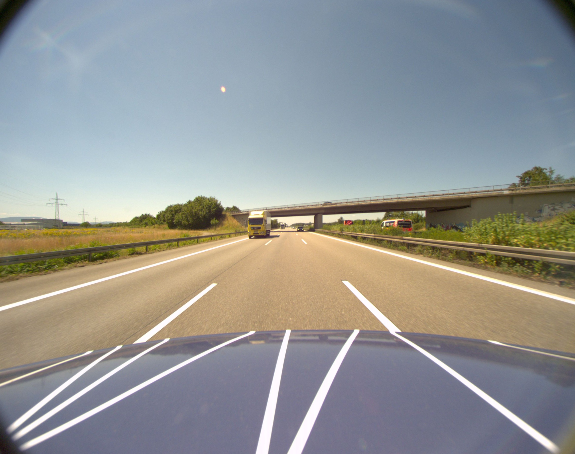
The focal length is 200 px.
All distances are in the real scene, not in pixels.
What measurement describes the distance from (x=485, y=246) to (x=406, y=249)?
4.96 meters

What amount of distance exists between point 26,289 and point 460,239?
16208 mm

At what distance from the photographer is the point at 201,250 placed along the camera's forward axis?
1521 cm

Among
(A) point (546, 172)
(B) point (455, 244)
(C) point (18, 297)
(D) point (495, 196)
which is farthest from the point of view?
(A) point (546, 172)

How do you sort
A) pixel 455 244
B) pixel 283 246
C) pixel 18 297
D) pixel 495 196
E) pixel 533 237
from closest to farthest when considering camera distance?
pixel 18 297 → pixel 533 237 → pixel 455 244 → pixel 283 246 → pixel 495 196

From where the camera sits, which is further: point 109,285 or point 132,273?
point 132,273

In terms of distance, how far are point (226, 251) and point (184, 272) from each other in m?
6.41

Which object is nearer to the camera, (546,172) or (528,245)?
(528,245)

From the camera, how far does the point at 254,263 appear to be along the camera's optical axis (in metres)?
9.31

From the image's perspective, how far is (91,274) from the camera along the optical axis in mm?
7985

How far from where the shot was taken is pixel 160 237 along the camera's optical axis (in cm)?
2741

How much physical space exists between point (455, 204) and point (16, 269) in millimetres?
46726

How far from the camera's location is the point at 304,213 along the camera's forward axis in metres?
55.0

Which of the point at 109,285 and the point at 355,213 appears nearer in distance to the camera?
the point at 109,285

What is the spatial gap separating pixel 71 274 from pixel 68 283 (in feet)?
7.18

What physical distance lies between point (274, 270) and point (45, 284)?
7449 mm

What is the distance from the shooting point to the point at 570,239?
16.0 ft

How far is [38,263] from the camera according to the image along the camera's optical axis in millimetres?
7929

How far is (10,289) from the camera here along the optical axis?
612 cm

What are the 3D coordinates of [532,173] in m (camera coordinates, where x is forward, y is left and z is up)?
(38.69, -46.82, 10.68)

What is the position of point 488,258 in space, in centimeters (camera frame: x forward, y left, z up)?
(646, -641, -93)

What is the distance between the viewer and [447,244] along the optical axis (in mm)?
8975

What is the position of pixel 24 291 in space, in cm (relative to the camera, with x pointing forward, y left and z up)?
(585, 764, -181)
